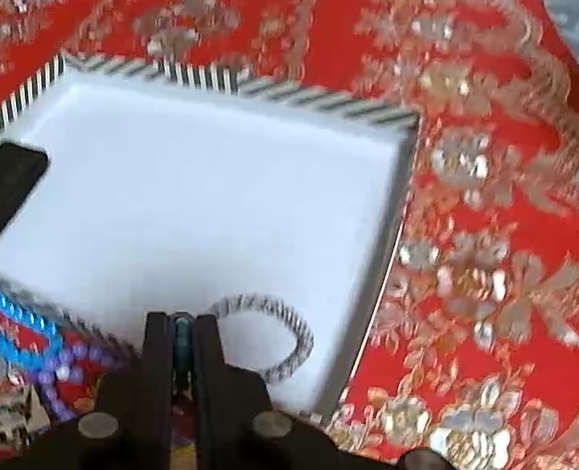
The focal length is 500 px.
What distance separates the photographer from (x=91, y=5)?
55.9 centimetres

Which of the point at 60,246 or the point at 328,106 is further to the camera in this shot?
the point at 328,106

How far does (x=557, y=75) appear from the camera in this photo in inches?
17.05

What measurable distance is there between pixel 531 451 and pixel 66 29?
2.051ft

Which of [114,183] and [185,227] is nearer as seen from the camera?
[185,227]

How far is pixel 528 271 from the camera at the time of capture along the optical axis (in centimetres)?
30.1

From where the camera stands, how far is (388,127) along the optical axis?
0.358 meters

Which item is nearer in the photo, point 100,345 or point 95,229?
point 100,345

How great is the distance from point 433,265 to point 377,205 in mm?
58

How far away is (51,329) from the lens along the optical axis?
268 millimetres

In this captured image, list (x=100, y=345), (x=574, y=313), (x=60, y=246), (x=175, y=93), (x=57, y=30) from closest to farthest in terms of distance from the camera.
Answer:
(x=100, y=345)
(x=574, y=313)
(x=60, y=246)
(x=175, y=93)
(x=57, y=30)

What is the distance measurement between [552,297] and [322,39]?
0.330m

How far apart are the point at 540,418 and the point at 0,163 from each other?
0.410 meters

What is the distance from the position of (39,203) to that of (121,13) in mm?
320

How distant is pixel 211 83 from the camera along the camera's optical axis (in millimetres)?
384

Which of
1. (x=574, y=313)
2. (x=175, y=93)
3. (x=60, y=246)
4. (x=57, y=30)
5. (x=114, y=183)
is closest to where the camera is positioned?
(x=574, y=313)

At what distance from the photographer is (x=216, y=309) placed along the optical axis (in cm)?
27.9

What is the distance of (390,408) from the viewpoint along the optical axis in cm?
25.1

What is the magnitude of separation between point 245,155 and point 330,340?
160 mm

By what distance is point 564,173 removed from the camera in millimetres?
354

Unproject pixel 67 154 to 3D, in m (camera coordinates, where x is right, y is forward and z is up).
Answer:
(-0.180, 0.371, 0.066)

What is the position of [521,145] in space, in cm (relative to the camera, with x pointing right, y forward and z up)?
(19.7, 37.4, 6.9)

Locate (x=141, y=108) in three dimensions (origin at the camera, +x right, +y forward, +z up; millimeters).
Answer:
(-127, 403, 110)
